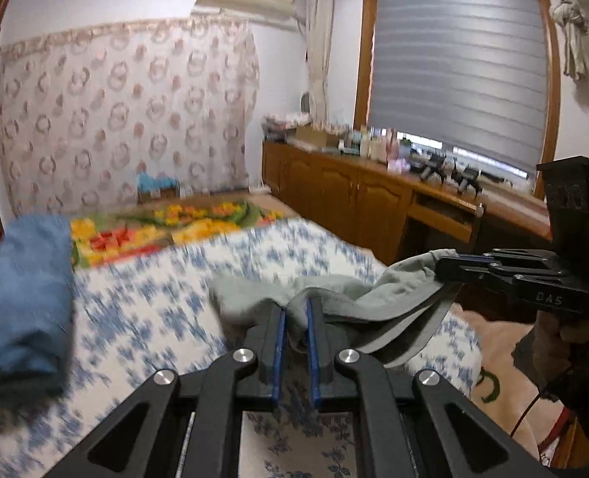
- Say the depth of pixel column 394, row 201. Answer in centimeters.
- Somewhere near 135.5 cm.
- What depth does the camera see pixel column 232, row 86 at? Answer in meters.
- Around 1.833 m.
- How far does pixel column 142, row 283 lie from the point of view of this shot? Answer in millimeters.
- That's 357 mm.
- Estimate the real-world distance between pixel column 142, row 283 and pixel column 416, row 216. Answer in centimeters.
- Estimated: 129.0 cm.
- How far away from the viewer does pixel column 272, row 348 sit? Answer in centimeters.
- It's about 8.4 cm away.
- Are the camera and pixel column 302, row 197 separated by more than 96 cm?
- Yes
